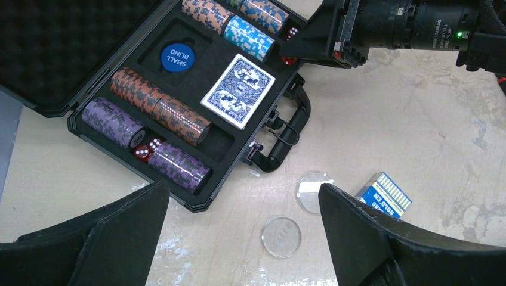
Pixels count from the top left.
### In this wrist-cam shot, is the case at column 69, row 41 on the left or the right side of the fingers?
Left.

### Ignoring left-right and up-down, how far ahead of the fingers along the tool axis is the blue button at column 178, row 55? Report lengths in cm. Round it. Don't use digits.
Twenty-seven centimetres.

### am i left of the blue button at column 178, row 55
No.

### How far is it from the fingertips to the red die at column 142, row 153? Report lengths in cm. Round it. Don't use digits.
Twenty-three centimetres.

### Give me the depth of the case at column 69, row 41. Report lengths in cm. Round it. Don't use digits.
Thirty-two centimetres.

